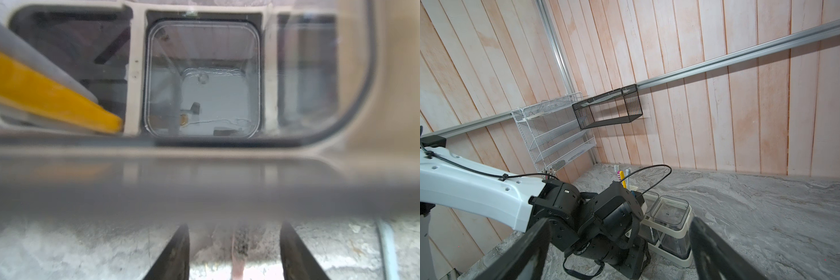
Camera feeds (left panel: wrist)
**Question:** Give the end-effector-frame move to the pink toothbrush near x=237, y=267, all three parts. Measure in inches. Return JSON. Count right and up and forward as positive.
**Answer:** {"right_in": 0.1, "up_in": -1.4, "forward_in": 0.1}

